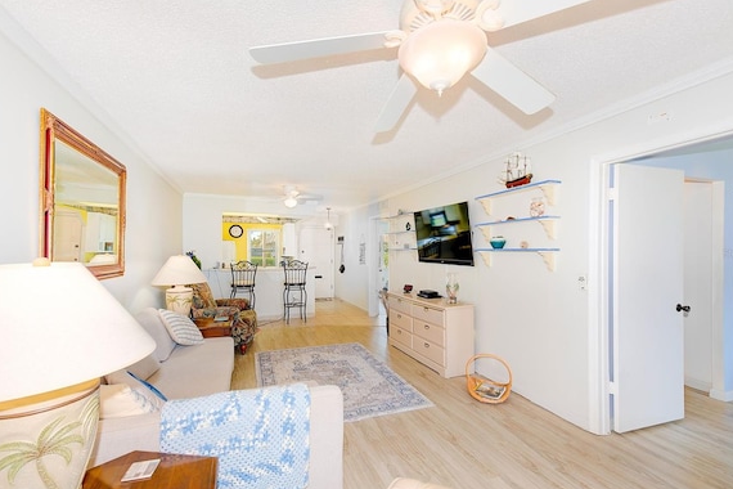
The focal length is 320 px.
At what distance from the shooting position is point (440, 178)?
433 cm

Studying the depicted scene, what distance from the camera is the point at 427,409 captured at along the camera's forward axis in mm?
2771

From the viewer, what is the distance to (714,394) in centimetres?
306

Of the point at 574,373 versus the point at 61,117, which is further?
the point at 574,373

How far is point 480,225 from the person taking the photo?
3541 mm

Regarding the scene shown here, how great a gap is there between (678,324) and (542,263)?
108 cm

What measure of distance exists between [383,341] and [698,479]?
3383 millimetres

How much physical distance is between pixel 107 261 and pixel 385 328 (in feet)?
13.8

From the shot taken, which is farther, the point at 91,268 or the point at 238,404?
the point at 91,268

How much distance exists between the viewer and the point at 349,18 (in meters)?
1.41

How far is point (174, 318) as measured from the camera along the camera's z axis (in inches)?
118

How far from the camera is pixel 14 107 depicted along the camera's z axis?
1.42m

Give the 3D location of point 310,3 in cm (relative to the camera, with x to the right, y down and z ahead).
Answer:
(-23, -96, 131)

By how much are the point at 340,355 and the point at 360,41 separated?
3.69m

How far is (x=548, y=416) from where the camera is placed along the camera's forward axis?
2701 mm

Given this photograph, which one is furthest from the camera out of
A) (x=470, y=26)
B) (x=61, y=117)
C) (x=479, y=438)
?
(x=479, y=438)

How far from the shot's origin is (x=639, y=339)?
8.22ft

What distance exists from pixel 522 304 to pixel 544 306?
239 mm

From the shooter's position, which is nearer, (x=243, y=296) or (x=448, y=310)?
(x=448, y=310)

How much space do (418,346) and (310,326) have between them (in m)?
2.48

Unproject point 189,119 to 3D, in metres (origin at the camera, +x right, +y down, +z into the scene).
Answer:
(-1.35, -0.95, 2.45)

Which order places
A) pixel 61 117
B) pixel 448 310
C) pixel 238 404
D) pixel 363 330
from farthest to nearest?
pixel 363 330 → pixel 448 310 → pixel 61 117 → pixel 238 404

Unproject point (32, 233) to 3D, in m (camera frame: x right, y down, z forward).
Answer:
(-1.62, -0.05, 1.53)
